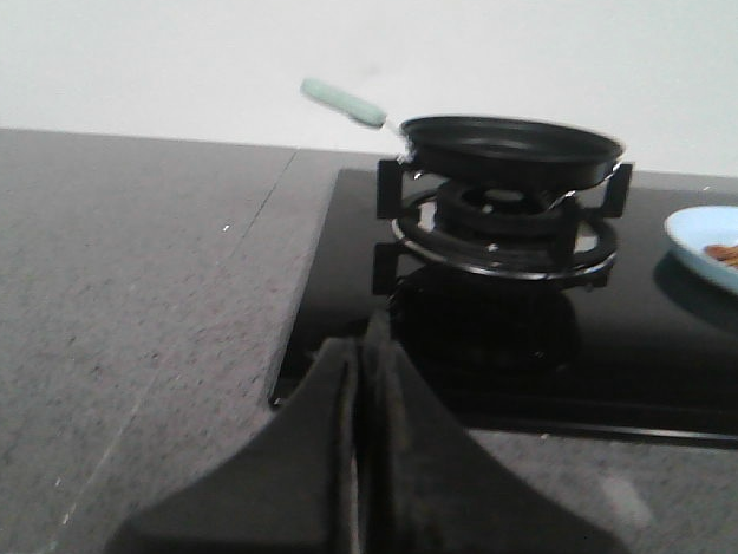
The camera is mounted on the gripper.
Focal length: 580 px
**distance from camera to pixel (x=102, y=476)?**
23.5 cm

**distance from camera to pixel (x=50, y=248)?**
42.1 cm

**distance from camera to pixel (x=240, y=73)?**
69.5 cm

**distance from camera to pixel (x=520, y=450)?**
26.1 cm

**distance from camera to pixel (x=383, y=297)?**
37.4 cm

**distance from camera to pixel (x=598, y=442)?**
26.8 cm

